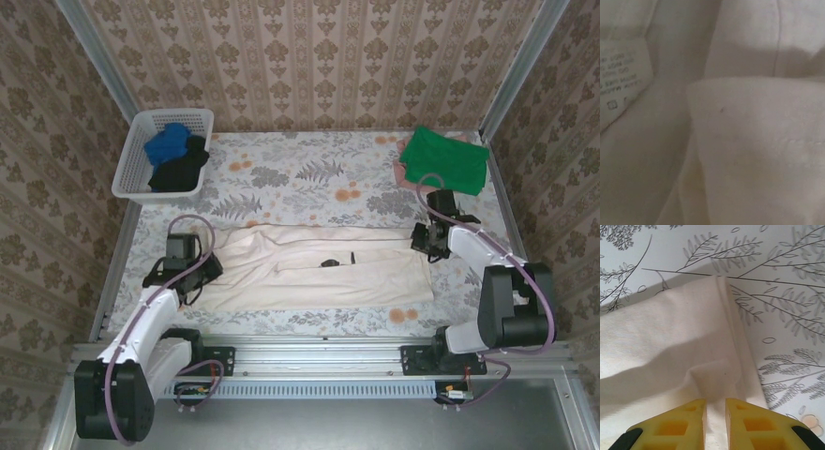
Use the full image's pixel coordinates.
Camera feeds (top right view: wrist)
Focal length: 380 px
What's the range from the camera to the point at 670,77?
131 millimeters.
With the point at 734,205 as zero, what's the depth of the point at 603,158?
28 millimeters.
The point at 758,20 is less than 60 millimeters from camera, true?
No.
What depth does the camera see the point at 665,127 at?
130 millimeters.
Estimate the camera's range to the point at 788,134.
105 millimeters.
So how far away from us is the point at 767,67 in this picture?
114 millimeters.
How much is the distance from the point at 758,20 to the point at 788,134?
35 millimeters.
